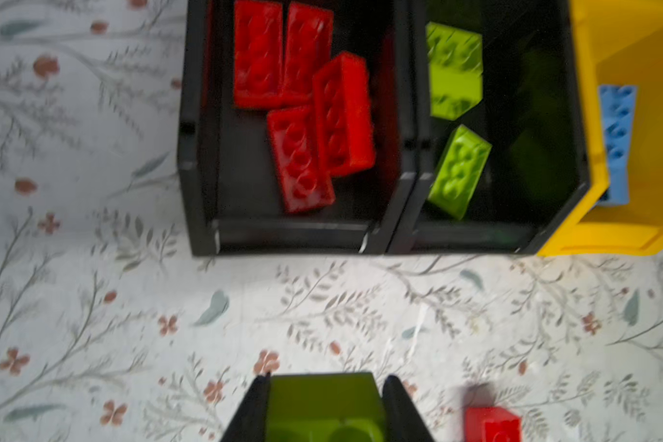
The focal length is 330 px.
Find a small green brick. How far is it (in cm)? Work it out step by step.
Position in the image: (467, 150)
Edge pixels: (444, 210), (474, 133)
Apparent span = sqrt((474 - 444)**2 + (210 - 133)**2) = 83 px
Real span ~ 6.5 cm
Depth = focal length * real span / apparent span = 330 * 6.5 / 83 = 25.8 cm
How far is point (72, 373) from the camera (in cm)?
19.4
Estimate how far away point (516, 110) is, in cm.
25.1
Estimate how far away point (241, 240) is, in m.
0.19
